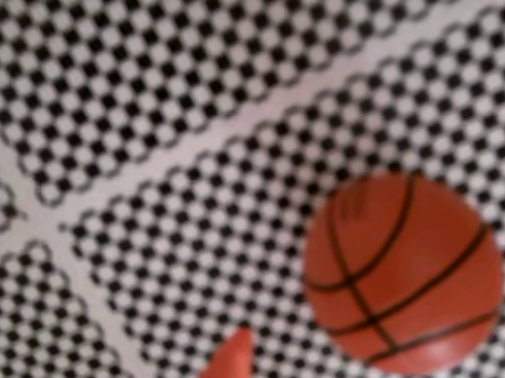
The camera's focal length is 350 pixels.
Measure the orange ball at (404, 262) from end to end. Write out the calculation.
True size ≈ 5.1 cm
Endpoints: (398, 373), (409, 175)
Apparent size = √((409 - 398)² + (373 - 175)²) = 198 px
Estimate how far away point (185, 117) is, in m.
0.130
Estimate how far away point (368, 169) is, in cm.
13.6
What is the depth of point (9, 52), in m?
0.127
